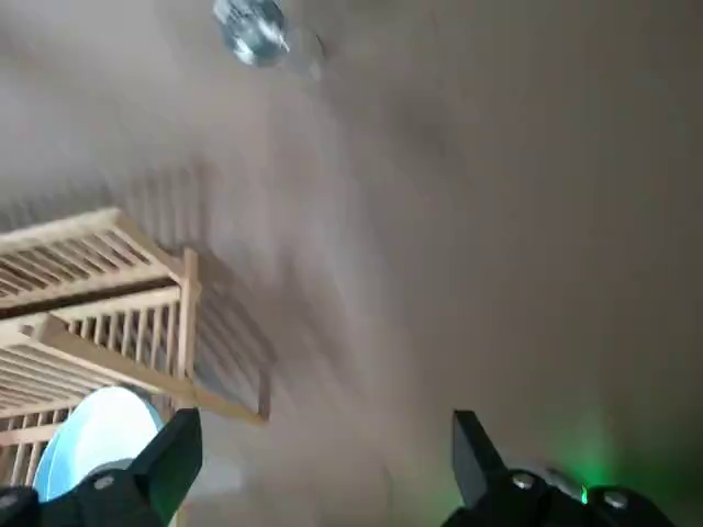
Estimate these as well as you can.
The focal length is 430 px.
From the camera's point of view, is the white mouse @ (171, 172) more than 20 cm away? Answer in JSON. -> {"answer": null}
